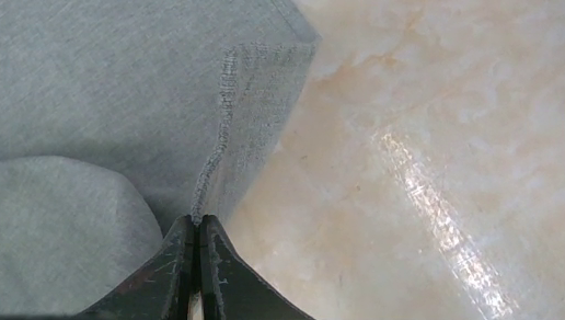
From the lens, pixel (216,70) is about 30 cm away.
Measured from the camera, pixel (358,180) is 30 cm away.
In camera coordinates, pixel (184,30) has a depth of 31 cm.
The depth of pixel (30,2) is 32 cm.
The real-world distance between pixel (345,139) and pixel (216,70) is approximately 9 cm.
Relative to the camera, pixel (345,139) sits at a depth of 30 cm.
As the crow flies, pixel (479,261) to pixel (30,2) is 34 cm.
